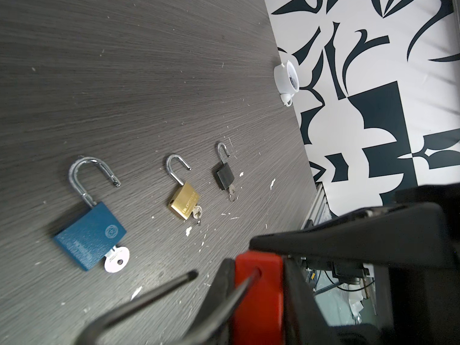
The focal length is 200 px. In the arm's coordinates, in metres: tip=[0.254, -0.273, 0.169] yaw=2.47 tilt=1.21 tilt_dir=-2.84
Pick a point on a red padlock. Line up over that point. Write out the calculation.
Red padlock: at (258, 293)
Spot straight below the gripper: (107, 265)
Offset right in the image ≈ -0.008 m (measured in the arm's xy plane; from this camera angle, the point appears right of the landing spot)
Offset up in the image ≈ -0.006 m
Image right, in the arm's axes = (cos(yaw), sin(yaw)) = (cos(2.47), sin(2.47)) = (-0.783, 0.622)
Image up, in the arm's axes = (-sin(yaw), cos(yaw)) = (-0.622, -0.783)
Move = offset right × image right + offset up × image up = -0.008 × (-0.783, 0.622) + (-0.006) × (-0.622, -0.783) = (0.010, 0.000) m
New position = tip + move = (0.254, -0.273) + (0.010, 0.000) = (0.264, -0.273) m
Length of the move = √(0.010² + 0.000²) = 0.010 m
Lined up before the move (within 0.02 m)? 0.010 < 0.02, so yes
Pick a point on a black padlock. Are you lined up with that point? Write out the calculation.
Black padlock: at (223, 176)
Spot straight below the gripper: (107, 265)
Offset right in the image ≈ 0.127 m
Offset up in the image ≈ 0.106 m
Image right, in the arm's axes = (cos(yaw), sin(yaw)) = (cos(2.47), sin(2.47)) = (-0.783, 0.622)
Image up, in the arm's axes = (-sin(yaw), cos(yaw)) = (-0.622, -0.783)
Move = offset right × image right + offset up × image up = 0.127 × (-0.783, 0.622) + 0.106 × (-0.622, -0.783) = (-0.165, -0.004) m
New position = tip + move = (0.254, -0.273) + (-0.165, -0.004) = (0.089, -0.277) m
Length of the move = √((-0.165)² + (-0.004)²) = 0.165 m
Lined up (within 0.02 m)? 0.165 ≥ 0.02, so no
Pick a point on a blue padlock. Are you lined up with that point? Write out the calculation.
Blue padlock: at (89, 236)
Spot straight below the gripper: (107, 265)
Offset right in the image ≈ -0.021 m
Offset up in the image ≈ 0.019 m
Image right, in the arm's axes = (cos(yaw), sin(yaw)) = (cos(2.47), sin(2.47)) = (-0.783, 0.622)
Image up, in the arm's axes = (-sin(yaw), cos(yaw)) = (-0.622, -0.783)
Move = offset right × image right + offset up × image up = -0.021 × (-0.783, 0.622) + 0.019 × (-0.622, -0.783) = (0.005, -0.028) m
New position = tip + move = (0.254, -0.273) + (0.005, -0.028) = (0.259, -0.301) m
Length of the move = √(0.005² + (-0.028)²) = 0.028 m
Lined up (within 0.02 m)? 0.028 ≥ 0.02, so no
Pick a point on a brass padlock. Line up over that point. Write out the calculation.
Brass padlock: at (184, 205)
Spot straight below the gripper: (107, 265)
Offset right in the image ≈ 0.065 m
Offset up in the image ≈ 0.056 m
Image right, in the arm's axes = (cos(yaw), sin(yaw)) = (cos(2.47), sin(2.47)) = (-0.783, 0.622)
Image up, in the arm's axes = (-sin(yaw), cos(yaw)) = (-0.622, -0.783)
Move = offset right × image right + offset up × image up = 0.065 × (-0.783, 0.622) + 0.056 × (-0.622, -0.783) = (-0.086, -0.003) m
New position = tip + move = (0.254, -0.273) + (-0.086, -0.003) = (0.168, -0.276) m
Length of the move = √((-0.086)² + (-0.003)²) = 0.086 m
Lined up before the move (within 0.02 m)? 0.086 ≥ 0.02, so no
